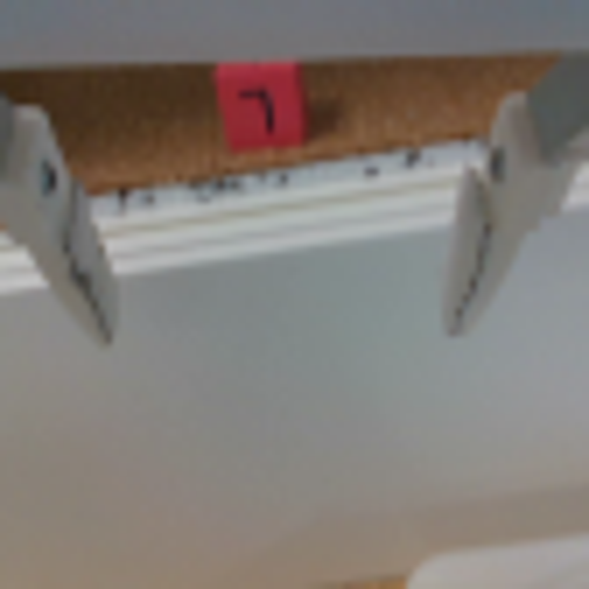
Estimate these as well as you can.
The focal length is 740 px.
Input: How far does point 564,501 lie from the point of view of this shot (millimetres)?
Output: 391
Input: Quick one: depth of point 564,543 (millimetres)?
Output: 319
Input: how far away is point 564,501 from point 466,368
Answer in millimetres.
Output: 116
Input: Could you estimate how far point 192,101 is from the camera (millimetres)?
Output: 380
